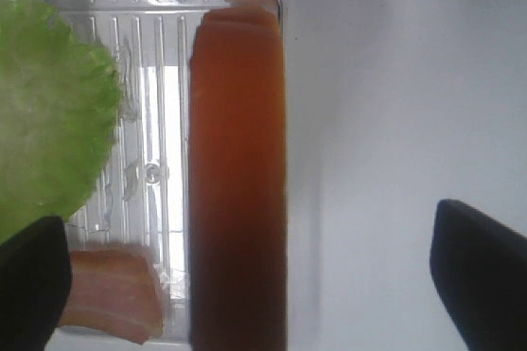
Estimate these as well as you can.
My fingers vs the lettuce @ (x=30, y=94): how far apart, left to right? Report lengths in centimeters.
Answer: left 9.0 cm
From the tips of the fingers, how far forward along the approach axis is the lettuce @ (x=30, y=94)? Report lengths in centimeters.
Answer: 9.9 cm
